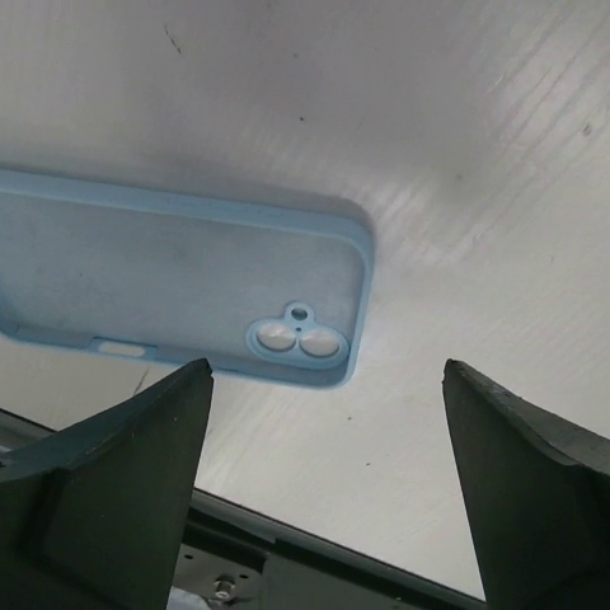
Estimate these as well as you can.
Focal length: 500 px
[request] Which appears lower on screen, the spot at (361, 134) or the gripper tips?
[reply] the gripper tips
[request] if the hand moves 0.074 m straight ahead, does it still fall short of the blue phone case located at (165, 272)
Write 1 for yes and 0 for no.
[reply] 0
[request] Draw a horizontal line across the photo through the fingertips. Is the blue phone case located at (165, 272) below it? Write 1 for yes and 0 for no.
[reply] 0
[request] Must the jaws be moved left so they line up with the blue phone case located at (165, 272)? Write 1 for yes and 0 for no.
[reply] 1
